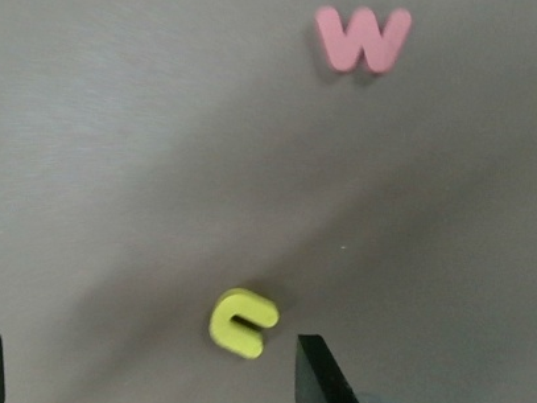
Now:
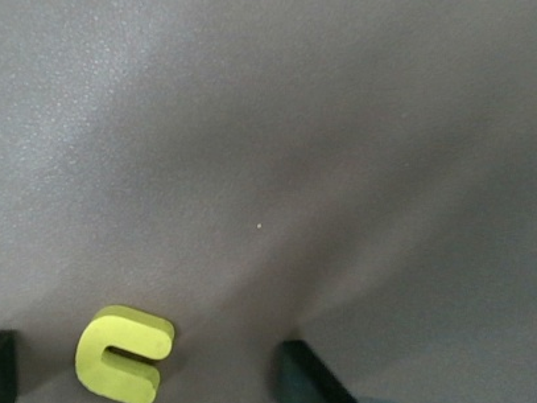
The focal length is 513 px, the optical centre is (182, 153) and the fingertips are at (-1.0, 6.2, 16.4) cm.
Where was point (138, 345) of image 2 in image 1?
[255, 316]
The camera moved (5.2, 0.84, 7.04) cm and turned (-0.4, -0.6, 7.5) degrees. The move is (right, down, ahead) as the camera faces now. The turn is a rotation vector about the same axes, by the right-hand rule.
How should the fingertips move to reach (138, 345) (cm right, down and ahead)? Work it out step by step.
Match in image 1: (255, 316)
Lens distortion: small
Without the rotation = (255, 316) rotated by (0.4, 0.6, -7.5) degrees = (281, 301)
Parallax in x = 281 − 138 = 143 px
Pixels from centre = 281 − 182 = 99 px
Depth = (focal length × move right − pixels from centre × move ahead) / parallax = (513 × 5.2 − 99 × 7.04) / 143 = (2667.6 − 696.96) / 143 = 1970.64 / 143 = 13.8 cm
Right of the camera = (x − centre x) × depth / focal length = (138 − 182) × 13.8 / 513 = -1.2 cm
Down from the camera = (y − centre y) × depth / focal length = (345 − 153) × 13.8 / 513 = 5.2 cm
From the fingertips = (right, down, depth) − fingertips = (-1.2, 5.2, 13.8) − (-1.0, 6.2, 16.4) = (-0.2, -1.0, -2.6) cm
Between the fingers? maybe
